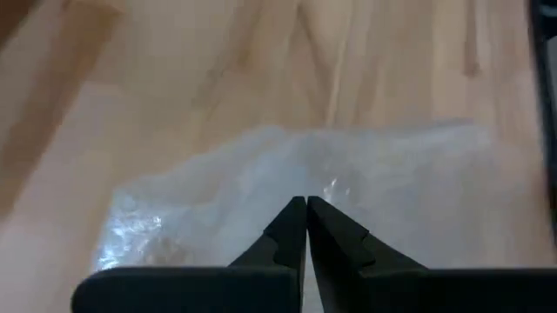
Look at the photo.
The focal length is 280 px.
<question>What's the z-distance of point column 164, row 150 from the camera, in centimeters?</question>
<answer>Around 20.5 centimeters.</answer>
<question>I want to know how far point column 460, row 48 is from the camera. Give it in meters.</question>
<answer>Maybe 0.277 meters.</answer>
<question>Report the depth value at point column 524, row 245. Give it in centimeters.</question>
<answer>22.2 centimeters from the camera.</answer>
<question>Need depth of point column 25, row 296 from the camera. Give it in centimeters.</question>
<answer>Looks like 16.6 centimeters.</answer>
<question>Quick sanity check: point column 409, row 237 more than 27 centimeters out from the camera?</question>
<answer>no</answer>
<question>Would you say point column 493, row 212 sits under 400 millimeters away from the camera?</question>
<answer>yes</answer>
